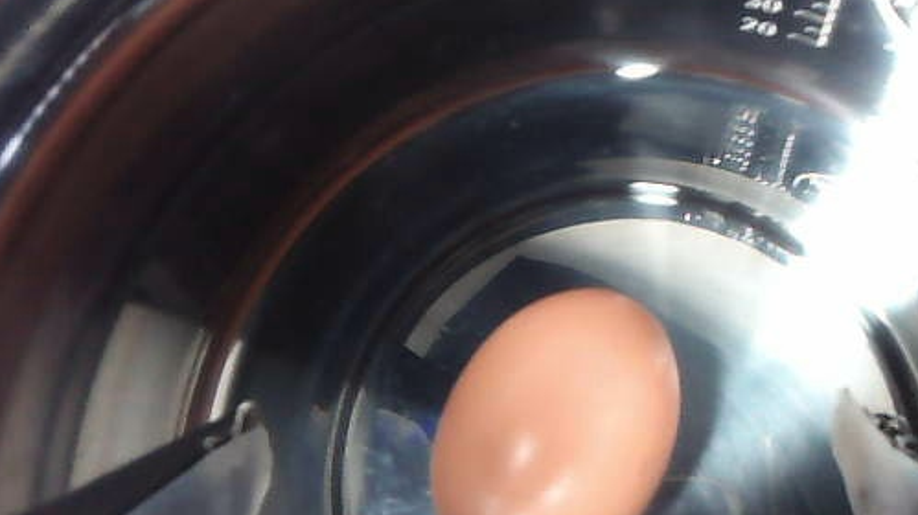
Tell me the distance from the viewpoint to the egg.
[A] 14 cm
[B] 7 cm
[A] 14 cm
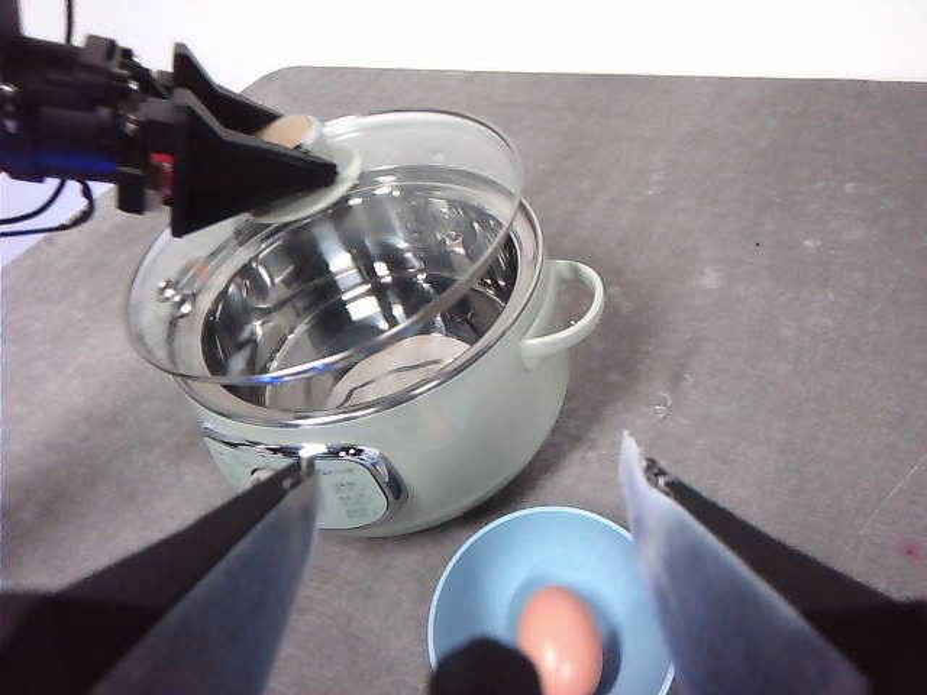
Tell me the distance from the viewpoint to the steamer at column 478, row 407.
[A] 35 cm
[B] 19 cm
[C] 125 cm
[D] 66 cm
[A] 35 cm
